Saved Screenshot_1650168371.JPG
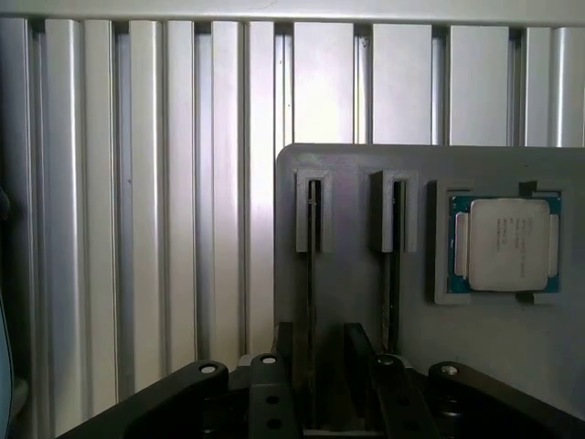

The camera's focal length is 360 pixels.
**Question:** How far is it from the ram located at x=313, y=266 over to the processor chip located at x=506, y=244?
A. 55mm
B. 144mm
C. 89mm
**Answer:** C

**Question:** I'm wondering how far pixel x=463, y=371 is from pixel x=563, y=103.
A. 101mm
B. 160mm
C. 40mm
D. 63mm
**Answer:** B

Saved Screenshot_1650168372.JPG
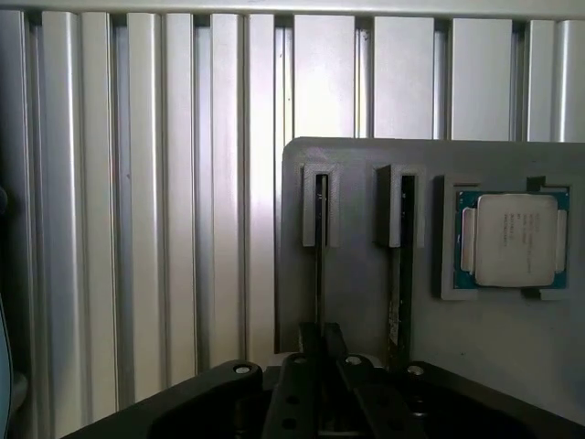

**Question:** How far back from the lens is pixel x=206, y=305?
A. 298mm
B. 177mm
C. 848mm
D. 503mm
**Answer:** B

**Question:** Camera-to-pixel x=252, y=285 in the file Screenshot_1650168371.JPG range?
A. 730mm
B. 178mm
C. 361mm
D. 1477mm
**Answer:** B

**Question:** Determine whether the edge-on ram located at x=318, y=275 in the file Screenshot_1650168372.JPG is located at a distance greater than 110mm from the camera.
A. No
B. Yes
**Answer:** B

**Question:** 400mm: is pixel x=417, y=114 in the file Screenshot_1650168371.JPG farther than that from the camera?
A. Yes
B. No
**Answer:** B

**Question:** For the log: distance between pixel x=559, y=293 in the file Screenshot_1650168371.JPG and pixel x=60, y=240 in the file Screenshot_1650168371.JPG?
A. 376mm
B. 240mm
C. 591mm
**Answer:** B

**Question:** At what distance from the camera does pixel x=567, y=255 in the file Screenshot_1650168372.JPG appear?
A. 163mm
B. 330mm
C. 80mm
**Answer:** A

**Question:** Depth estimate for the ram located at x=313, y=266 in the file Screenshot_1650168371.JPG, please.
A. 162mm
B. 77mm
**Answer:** A

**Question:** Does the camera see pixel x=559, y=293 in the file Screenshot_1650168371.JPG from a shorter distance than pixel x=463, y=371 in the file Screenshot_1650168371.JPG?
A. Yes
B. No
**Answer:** B

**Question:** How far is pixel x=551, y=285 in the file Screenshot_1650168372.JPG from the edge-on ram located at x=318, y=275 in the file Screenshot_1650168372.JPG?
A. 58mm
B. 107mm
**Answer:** B

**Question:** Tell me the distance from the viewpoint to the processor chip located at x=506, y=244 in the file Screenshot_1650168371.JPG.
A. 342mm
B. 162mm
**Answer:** B

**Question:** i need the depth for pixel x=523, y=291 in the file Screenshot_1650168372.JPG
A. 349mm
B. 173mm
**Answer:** B

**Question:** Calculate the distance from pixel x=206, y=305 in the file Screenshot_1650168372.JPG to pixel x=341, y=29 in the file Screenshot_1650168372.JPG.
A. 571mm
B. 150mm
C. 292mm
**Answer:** B

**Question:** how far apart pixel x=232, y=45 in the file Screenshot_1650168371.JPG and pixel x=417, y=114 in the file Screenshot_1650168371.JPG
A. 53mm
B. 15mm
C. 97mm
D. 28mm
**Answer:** C

